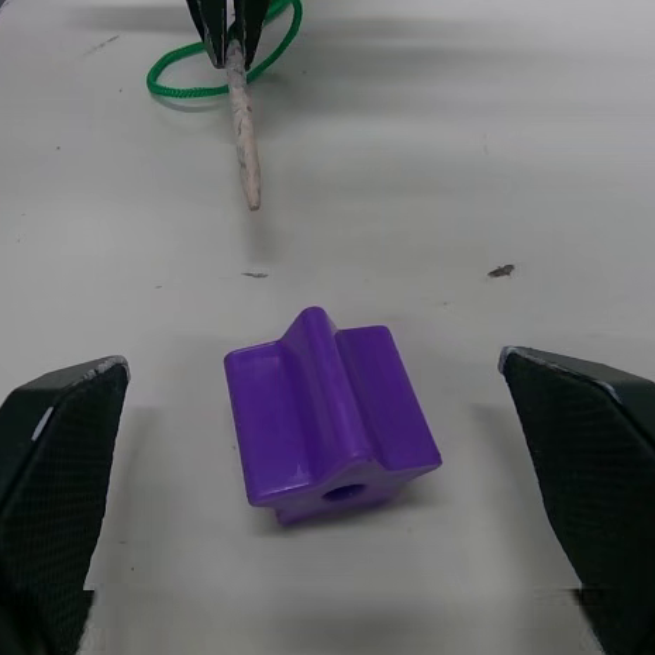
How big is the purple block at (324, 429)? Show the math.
Physical size ~ 3.5 cm
Edge pixels: (286, 334), (356, 507)
Size in the image = sqrt((356 - 286)**2 + (507 - 334)**2) = 187 px
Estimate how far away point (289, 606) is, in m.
0.099
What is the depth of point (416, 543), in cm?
10.4
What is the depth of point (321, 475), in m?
0.089
